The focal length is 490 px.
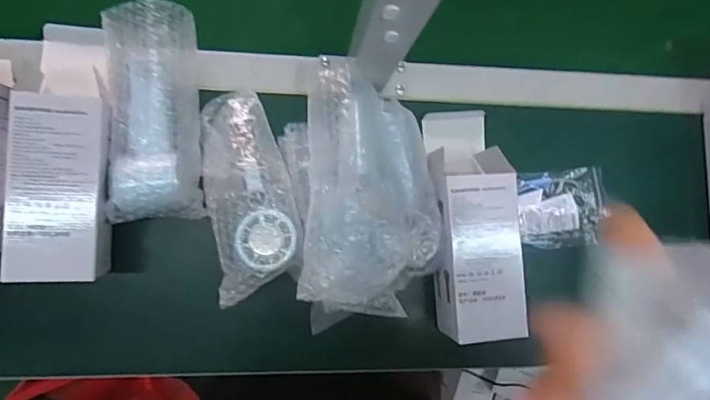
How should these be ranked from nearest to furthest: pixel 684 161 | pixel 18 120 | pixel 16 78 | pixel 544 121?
1. pixel 18 120
2. pixel 16 78
3. pixel 684 161
4. pixel 544 121

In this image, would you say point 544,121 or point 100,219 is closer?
point 100,219

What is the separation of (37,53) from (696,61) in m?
0.76

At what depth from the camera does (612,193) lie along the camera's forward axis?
2.300ft

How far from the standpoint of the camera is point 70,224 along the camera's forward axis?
0.43m

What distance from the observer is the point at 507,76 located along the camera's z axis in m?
0.85

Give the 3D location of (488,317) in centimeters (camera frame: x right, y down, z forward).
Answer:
(12.7, 11.2, 46.2)

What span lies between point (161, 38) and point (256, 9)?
0.21 m

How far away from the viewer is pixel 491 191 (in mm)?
466

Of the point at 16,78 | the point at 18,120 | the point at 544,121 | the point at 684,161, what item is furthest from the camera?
the point at 544,121

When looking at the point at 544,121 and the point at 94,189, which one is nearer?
the point at 94,189

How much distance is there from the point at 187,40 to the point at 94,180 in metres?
0.16

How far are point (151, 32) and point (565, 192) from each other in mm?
458

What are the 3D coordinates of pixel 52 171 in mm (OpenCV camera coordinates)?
(-260, -24, 424)

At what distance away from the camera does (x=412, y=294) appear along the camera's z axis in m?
0.61

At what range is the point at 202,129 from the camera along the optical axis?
0.50 meters

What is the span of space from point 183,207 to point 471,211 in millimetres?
278

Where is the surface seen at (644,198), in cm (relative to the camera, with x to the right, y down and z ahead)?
(39.2, -0.2, 65.0)

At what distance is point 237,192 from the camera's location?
469 millimetres

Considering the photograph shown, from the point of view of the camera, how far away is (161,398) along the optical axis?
1.09 m

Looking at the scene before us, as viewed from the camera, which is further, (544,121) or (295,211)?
(544,121)

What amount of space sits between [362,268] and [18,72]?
14.66 inches

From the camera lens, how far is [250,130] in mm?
477
